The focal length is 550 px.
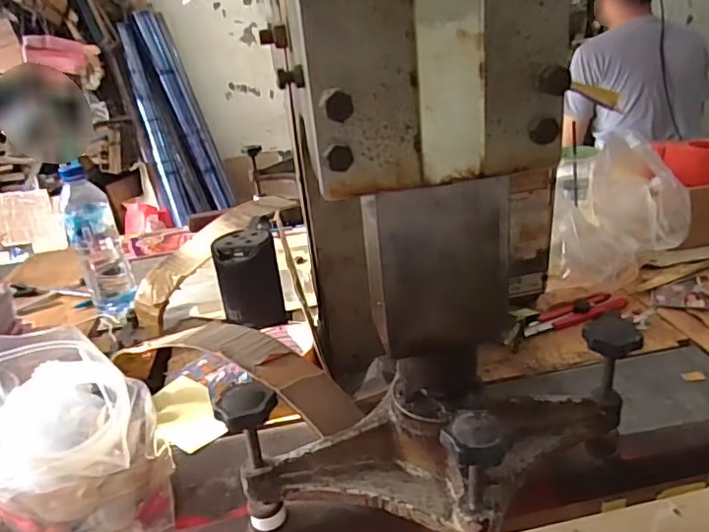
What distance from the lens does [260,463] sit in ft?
1.14

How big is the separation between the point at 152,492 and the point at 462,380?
11.50 inches

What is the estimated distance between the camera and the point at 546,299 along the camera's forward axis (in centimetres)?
74.5

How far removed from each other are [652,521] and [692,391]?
188mm

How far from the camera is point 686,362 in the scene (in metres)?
0.61

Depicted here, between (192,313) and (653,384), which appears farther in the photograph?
(192,313)

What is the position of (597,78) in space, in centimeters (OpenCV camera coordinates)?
(76.4, -59.0, 171.6)

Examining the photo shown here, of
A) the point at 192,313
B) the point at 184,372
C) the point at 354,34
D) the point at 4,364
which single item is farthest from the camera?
the point at 192,313

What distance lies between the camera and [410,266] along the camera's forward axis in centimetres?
28.5

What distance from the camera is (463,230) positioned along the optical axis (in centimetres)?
27.8

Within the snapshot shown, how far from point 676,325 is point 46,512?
2.269ft

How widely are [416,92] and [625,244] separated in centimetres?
61.9

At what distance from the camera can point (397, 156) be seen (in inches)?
9.97

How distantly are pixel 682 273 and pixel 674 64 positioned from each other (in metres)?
1.22

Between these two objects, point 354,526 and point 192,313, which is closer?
point 354,526

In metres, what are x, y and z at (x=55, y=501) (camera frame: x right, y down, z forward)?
(-0.218, 0.173, 0.415)

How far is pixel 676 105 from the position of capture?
169.0 cm

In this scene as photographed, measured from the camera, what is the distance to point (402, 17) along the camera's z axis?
0.758ft

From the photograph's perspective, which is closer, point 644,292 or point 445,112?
point 445,112

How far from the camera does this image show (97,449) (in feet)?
1.36

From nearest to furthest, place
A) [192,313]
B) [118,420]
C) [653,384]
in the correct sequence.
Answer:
[118,420], [653,384], [192,313]

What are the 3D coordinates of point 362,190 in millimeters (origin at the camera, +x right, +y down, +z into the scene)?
(4, -35, 258)

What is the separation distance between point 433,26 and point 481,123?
1.83 inches
